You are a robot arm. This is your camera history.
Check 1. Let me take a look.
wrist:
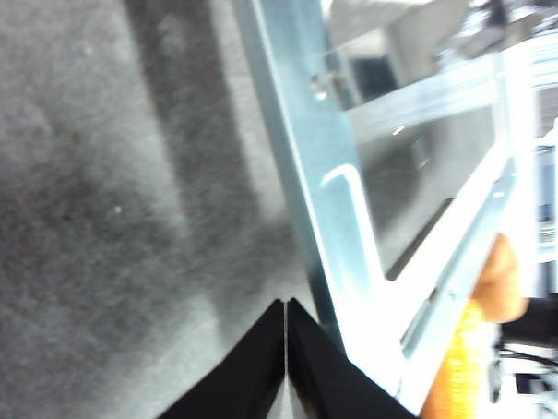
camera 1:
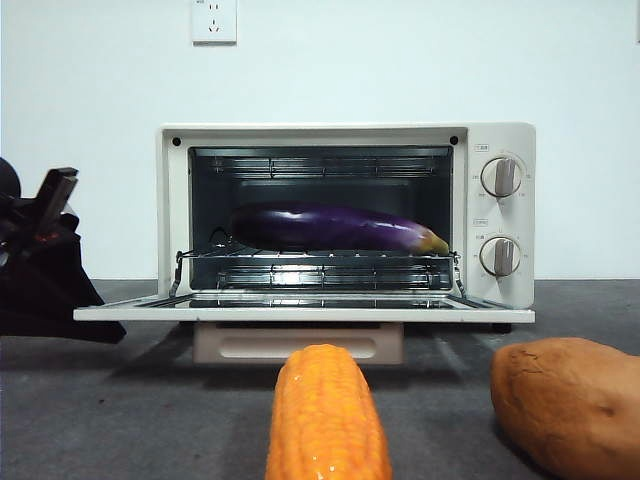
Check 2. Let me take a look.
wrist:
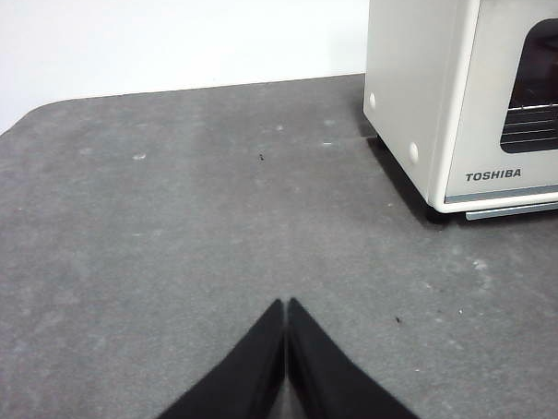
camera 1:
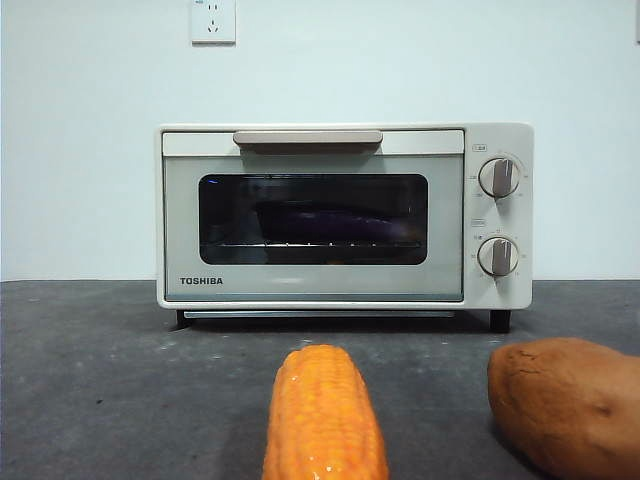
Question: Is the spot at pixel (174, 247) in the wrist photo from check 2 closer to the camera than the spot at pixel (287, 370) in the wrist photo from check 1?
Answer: No

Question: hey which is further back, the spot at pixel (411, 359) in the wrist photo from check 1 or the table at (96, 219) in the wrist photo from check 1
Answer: The spot at pixel (411, 359) in the wrist photo from check 1

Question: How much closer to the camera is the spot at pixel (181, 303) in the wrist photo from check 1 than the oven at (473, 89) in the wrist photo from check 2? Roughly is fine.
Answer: 0.14 meters

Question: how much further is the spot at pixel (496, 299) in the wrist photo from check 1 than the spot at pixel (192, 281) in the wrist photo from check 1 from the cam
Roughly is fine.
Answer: 0.19 meters

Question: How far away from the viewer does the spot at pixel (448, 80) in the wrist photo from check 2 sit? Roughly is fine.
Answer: 0.27 meters

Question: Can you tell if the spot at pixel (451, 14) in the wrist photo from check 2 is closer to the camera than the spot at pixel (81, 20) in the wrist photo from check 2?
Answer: Yes

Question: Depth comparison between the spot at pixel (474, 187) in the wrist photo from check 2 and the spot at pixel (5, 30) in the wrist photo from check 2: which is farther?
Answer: The spot at pixel (5, 30) in the wrist photo from check 2

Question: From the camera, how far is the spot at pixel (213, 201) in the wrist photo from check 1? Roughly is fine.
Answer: 0.14 meters

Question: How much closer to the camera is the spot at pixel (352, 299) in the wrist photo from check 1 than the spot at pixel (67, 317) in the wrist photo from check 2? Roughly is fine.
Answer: 0.16 meters

